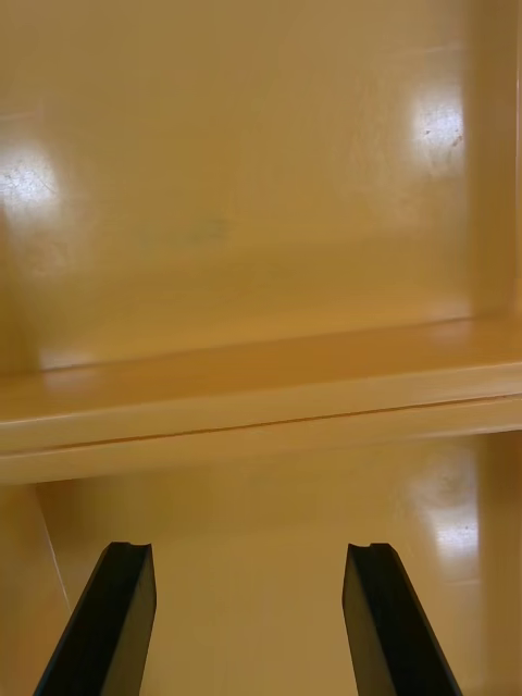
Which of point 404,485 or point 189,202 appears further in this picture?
point 404,485

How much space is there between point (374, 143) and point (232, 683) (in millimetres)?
365

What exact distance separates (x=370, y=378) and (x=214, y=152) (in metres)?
0.14

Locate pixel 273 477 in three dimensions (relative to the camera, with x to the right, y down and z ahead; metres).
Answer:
(0.013, 0.080, 0.264)

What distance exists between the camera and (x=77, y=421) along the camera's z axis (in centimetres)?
18.6

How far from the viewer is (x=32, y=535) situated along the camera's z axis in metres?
0.26

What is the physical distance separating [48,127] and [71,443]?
15.7 centimetres

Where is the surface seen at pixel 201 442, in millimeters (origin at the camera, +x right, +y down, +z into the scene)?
(-22, 41, 187)

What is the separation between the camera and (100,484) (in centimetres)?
26.7

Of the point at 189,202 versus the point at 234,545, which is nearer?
the point at 189,202

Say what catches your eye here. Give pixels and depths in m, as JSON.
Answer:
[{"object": "bare orange bin floor", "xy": [262, 219], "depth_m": 0.224}]

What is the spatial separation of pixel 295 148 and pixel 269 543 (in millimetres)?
234

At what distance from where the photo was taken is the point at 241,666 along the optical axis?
302 millimetres

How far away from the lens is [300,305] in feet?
0.77

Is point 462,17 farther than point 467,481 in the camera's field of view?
No

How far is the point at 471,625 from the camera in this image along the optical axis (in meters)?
0.29

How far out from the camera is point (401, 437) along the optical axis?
0.607 ft

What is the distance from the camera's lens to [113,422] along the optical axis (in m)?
0.19
